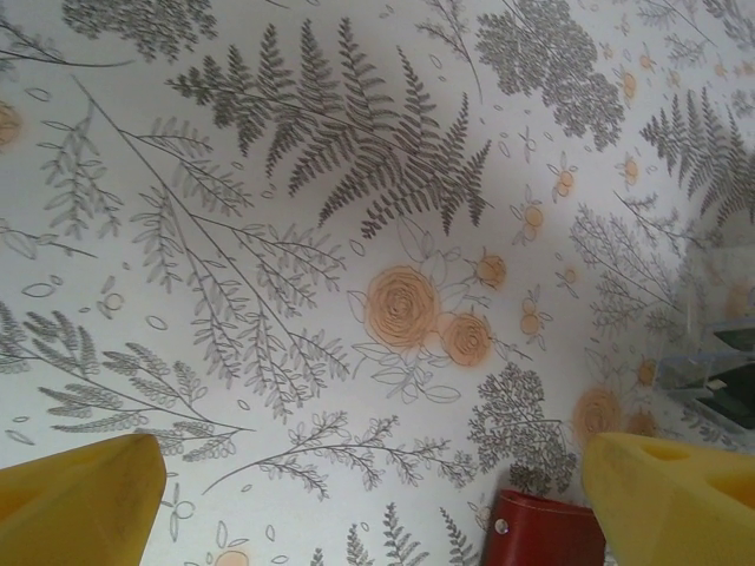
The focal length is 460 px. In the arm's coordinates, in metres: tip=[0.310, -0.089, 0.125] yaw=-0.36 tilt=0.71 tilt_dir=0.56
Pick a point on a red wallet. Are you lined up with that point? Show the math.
Red wallet: at (536, 531)
Going straight down, the gripper lands at: (267, 388)
Offset right in the picture ≈ 0.126 m
Offset up in the picture ≈ -0.076 m
Picture right, in the arm's axes = (cos(yaw), sin(yaw)) = (cos(-0.36), sin(-0.36)) = (0.936, -0.352)
Picture up, in the arm's axes = (-sin(yaw), cos(yaw)) = (0.352, 0.936)
Move = offset right × picture right + offset up × picture up = 0.126 × (0.936, -0.352) + (-0.076) × (0.352, 0.936) = (0.091, -0.115) m
Goal = tip + move = (0.310, -0.089) + (0.091, -0.115) = (0.401, -0.204) m
Distance to move = √(0.091² + (-0.115)²) = 0.147 m
Lined up (within 0.02 m)? 0.147 ≥ 0.02, so no
